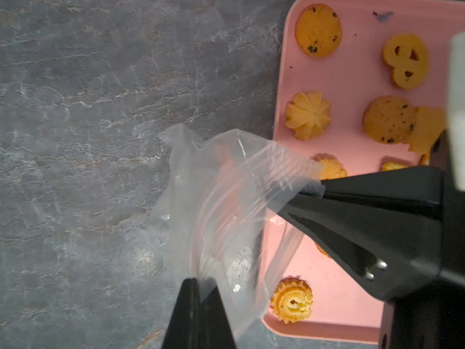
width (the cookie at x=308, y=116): 1.6 in
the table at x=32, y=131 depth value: 9.5 in
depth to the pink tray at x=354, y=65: 9.2 in
